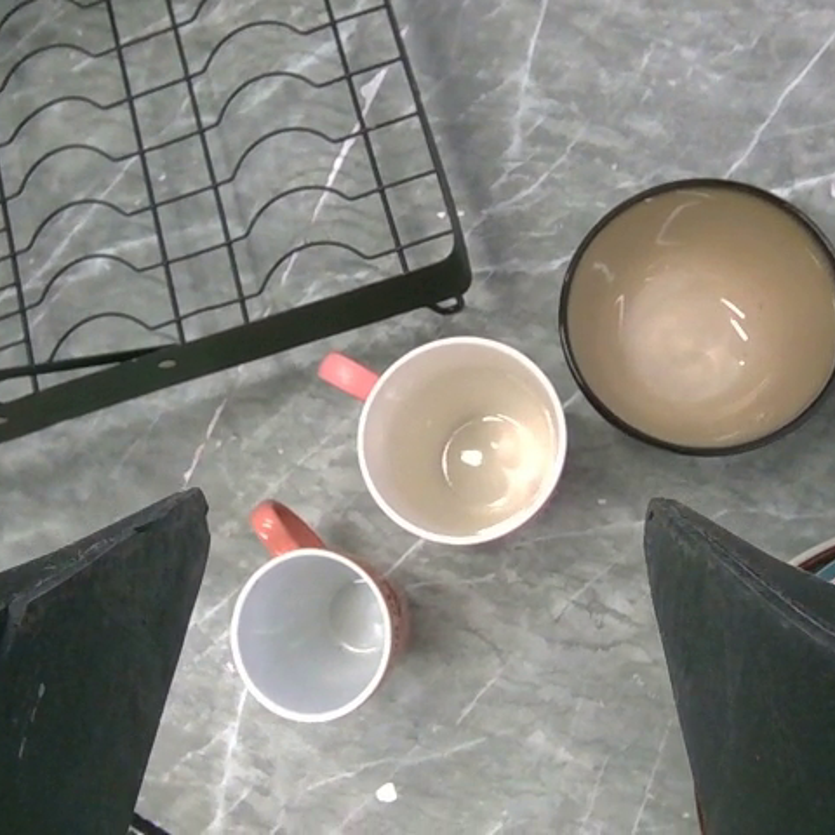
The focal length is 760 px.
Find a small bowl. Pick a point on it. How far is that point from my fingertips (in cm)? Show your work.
Where the fingertips would meet: pixel (420, 509), depth: about 14.9 cm
Small bowl: pixel (705, 320), depth: about 37.7 cm
Forward = object depth - fingertip depth = 37.7 - 14.9 = 22.8 cm
Right of the fingertips: about 13.3 cm
Down from the fingertips: about -6.5 cm
Distance = sqrt(forward^2 + right^2 + down^2) = sqrt(22.8^2 + 13.3^2 + (-6.5)^2) = 27.2 cm
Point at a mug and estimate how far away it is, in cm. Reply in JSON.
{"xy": [320, 625], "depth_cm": 38.4}
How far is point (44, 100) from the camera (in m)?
0.473
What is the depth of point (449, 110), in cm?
43.1
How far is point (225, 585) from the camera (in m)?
0.407
